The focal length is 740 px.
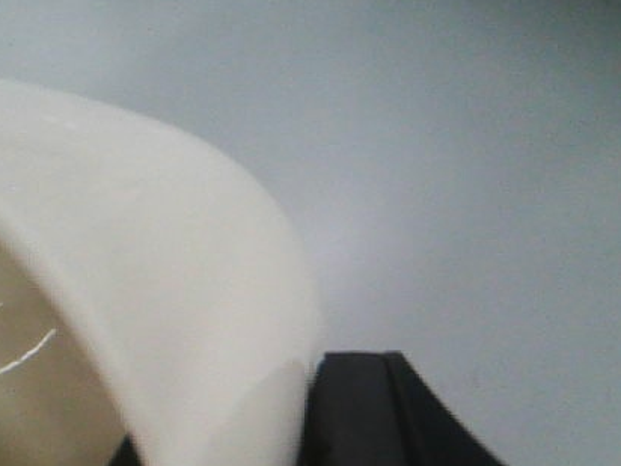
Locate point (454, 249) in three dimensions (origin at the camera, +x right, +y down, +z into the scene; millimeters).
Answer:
(244, 27, 1280)

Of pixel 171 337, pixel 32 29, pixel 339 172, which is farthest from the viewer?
pixel 32 29

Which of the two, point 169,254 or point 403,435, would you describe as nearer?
point 403,435

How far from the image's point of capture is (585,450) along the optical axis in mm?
1096

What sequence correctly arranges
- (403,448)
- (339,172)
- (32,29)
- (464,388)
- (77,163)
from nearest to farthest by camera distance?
1. (403,448)
2. (77,163)
3. (464,388)
4. (339,172)
5. (32,29)

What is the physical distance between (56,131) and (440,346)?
3.175ft

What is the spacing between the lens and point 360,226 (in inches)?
51.04

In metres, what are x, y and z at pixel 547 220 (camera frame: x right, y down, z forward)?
(0.414, -0.022, 1.327)

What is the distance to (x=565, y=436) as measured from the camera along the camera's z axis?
3.627ft

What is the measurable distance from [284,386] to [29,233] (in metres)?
0.111

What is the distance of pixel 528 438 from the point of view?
1101 millimetres

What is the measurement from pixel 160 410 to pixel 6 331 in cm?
8.2

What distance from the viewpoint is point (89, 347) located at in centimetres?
16.9

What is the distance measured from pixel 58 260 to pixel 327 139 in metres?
1.245

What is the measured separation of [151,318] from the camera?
0.495 feet

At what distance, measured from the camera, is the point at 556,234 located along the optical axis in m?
1.311

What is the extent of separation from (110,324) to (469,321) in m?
1.084

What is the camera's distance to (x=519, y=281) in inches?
49.31

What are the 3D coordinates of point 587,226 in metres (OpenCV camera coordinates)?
(0.481, -0.012, 1.326)

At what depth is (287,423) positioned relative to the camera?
10.4 cm

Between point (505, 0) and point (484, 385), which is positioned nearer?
point (484, 385)

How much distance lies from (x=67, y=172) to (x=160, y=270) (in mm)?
70

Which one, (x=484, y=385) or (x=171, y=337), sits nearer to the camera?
(x=171, y=337)
